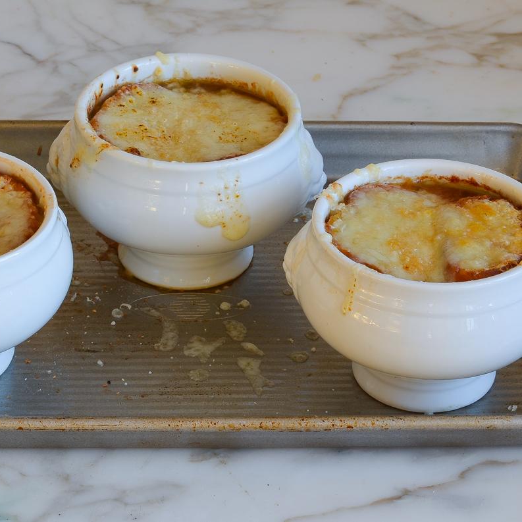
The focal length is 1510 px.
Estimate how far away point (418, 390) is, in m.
0.727
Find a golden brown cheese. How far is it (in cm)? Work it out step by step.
Pixel: (186, 121)
Opposite edges: (91, 120), (285, 124)
Size in pixels = √((285 − 91)² + (124 − 120)²) = 194 px
Actual size ≈ 10.3 cm
Distance from the camera = focal length × actual size ÷ size in pixels = 1510 × 10.3 ÷ 194 = 80.2 cm
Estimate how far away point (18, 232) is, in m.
0.724
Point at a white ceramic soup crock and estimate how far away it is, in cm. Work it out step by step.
Pixel: (185, 187)
Opposite edges: (49, 176), (322, 183)
Size in pixels = √((322 − 49)² + (183 − 176)²) = 273 px
Actual size ≈ 14.0 cm
Distance from the camera = focal length × actual size ÷ size in pixels = 1510 × 14.0 ÷ 273 = 77.4 cm
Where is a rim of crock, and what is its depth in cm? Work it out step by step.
Pixel: (189, 58)
Opposite edges: (74, 112), (301, 112)
Size in pixels = 301 − 74 = 227 px
Actual size ≈ 11.9 cm
Distance from the camera = focal length × actual size ÷ size in pixels = 1510 × 11.9 ÷ 227 = 79.2 cm
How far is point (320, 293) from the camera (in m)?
0.708
